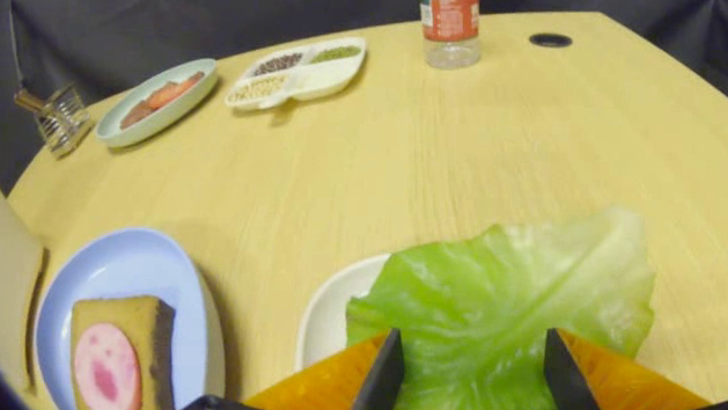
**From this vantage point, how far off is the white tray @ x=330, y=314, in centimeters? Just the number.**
17.8

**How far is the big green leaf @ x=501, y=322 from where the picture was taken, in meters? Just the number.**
0.144

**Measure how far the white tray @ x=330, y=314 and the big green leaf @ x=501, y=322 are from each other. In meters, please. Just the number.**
0.082

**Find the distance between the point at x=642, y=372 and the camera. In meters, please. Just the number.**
0.083

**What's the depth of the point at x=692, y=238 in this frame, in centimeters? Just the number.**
14.9

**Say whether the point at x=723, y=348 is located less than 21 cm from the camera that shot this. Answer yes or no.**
Yes.

